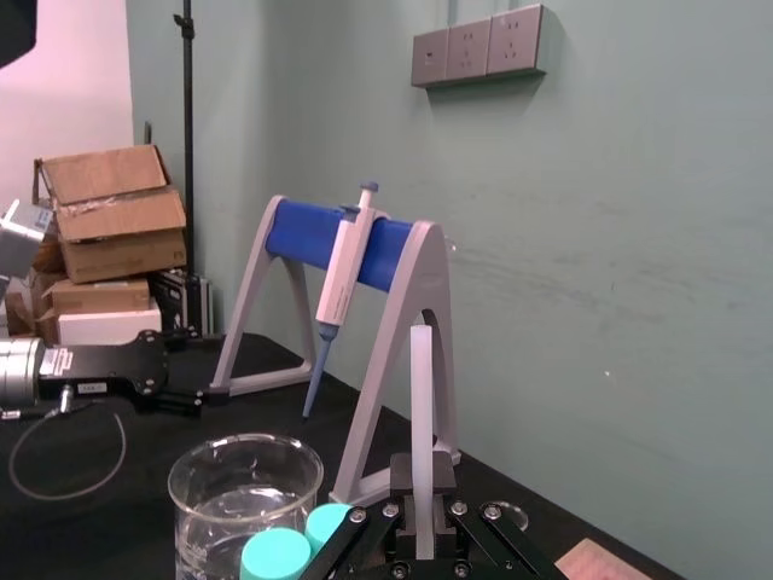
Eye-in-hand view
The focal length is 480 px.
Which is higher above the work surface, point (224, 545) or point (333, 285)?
point (333, 285)
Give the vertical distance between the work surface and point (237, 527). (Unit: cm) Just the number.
11.4
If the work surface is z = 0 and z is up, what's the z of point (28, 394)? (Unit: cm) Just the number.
11.7
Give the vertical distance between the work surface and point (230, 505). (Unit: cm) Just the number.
8.4
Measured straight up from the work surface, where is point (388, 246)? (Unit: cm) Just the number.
24.3
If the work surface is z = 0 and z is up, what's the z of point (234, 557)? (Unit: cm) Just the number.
9.5
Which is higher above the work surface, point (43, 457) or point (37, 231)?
point (37, 231)
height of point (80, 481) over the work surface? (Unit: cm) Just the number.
0.0
